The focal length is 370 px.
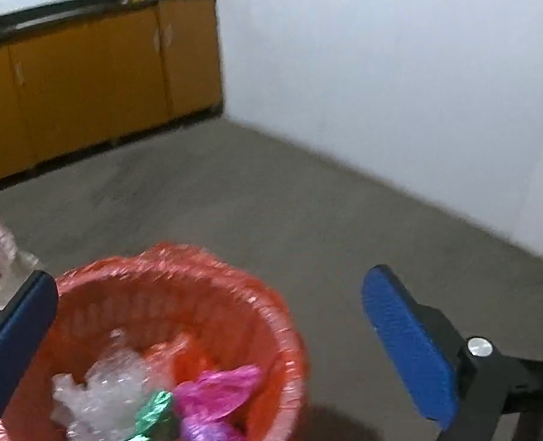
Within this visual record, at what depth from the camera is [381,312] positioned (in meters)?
0.113

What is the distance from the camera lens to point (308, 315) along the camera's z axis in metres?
0.967

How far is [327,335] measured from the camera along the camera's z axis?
2.975 feet

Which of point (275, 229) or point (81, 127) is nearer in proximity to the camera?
point (275, 229)

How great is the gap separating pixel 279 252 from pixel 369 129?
666 millimetres

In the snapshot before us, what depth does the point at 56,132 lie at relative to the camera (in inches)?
61.94

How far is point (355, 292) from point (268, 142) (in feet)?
3.570

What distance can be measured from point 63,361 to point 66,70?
5.306 ft

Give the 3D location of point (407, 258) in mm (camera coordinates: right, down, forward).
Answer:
(436, 129, 1126)

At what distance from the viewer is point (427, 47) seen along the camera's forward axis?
1102 millimetres

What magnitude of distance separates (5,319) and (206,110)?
2258 millimetres

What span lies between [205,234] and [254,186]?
13.92 inches

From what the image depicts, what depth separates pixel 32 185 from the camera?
5.099ft

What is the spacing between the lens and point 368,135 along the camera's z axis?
1.485m

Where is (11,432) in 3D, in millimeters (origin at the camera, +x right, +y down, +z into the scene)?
(-192, 182, 204)

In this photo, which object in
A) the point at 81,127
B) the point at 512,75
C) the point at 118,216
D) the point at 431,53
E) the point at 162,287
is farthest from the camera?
the point at 81,127

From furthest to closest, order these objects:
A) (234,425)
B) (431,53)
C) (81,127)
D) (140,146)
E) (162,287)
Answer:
(140,146) → (81,127) → (431,53) → (162,287) → (234,425)

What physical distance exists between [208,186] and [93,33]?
95.0 centimetres

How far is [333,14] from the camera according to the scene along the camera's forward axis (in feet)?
4.368

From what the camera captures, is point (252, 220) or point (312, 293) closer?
point (312, 293)

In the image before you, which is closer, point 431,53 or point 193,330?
point 193,330

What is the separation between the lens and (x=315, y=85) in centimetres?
158.2

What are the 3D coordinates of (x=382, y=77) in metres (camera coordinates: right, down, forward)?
(0.442, -0.528, 1.302)
